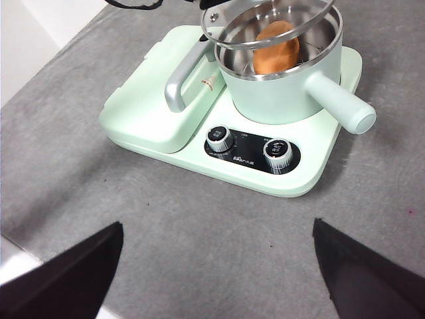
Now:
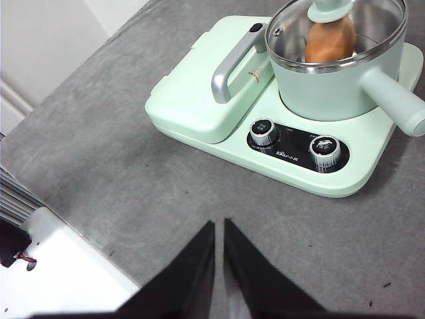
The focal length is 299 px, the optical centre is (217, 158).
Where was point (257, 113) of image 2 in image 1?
[213, 120]
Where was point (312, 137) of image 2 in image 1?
[265, 140]
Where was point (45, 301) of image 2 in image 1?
out of view
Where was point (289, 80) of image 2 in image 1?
[240, 88]
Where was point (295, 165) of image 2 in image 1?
[252, 168]
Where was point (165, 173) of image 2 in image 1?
[125, 187]
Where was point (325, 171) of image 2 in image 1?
[279, 172]
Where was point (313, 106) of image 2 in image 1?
[264, 110]
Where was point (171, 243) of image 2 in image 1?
[134, 258]
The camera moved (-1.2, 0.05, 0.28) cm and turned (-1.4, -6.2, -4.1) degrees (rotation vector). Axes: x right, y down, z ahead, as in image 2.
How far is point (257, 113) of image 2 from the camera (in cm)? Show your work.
Same point in image 1: (213, 120)
Lens distortion: small
With the camera's turn undone = (213, 120) rotated by (1.4, 6.2, 4.1) degrees = (248, 113)
Parallax in x = 248 - 257 = -9 px, too small to triangulate
Estimated depth ~ 43.1 cm
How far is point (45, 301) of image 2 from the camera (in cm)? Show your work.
Same point in image 1: out of view, so can't triangulate
Estimated depth ~ 43.5 cm
